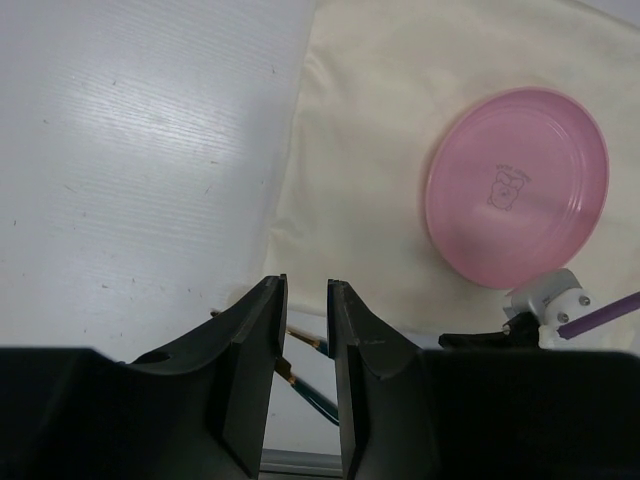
(1) Distance of the point at (319, 282) from the lens?
(1) 8.2 cm (2) 18.0 cm (3) 87.1 cm (4) 39.6 cm
Solution: (4)
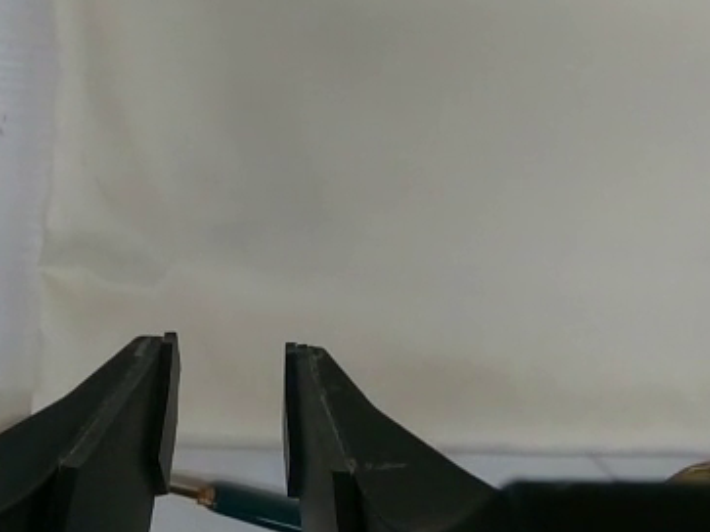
(2) Distance of the point at (288, 317) from the lens?
(1) 29.3 cm (2) 58.7 cm
Solution: (1)
